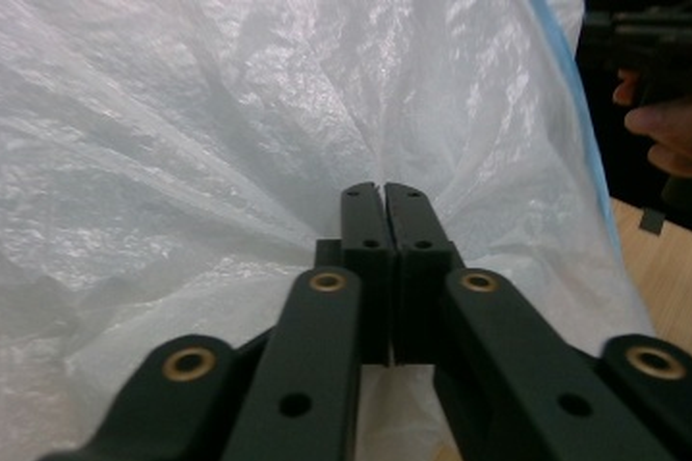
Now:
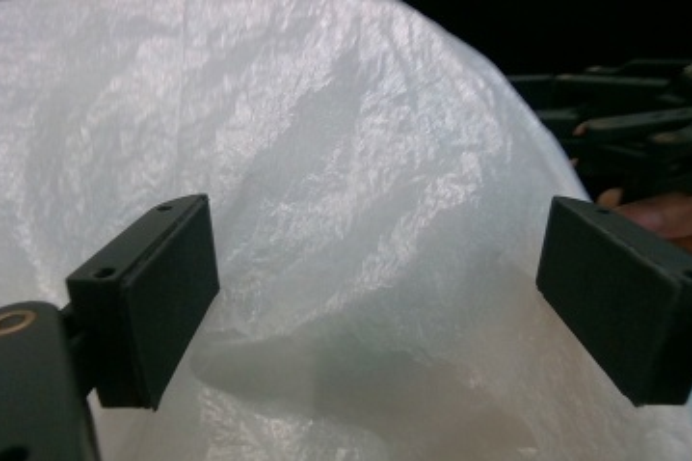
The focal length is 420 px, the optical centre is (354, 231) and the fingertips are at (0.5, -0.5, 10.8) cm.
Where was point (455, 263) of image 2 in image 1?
[538, 218]
